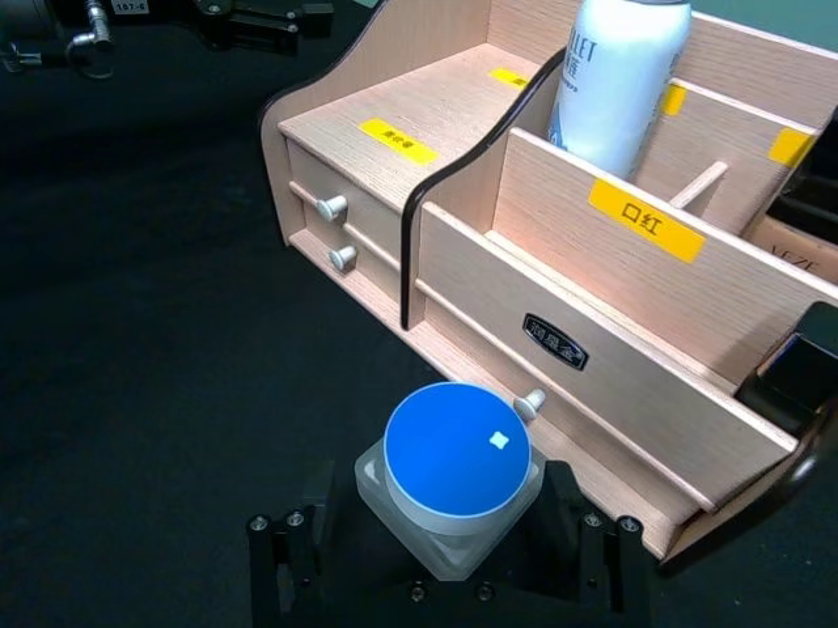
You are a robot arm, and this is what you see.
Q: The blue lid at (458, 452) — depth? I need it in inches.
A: Roughly 7.3 inches
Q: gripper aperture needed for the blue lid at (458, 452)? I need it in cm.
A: Roughly 5.2 centimeters
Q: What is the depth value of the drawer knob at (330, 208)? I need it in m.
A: Roughly 0.264 meters
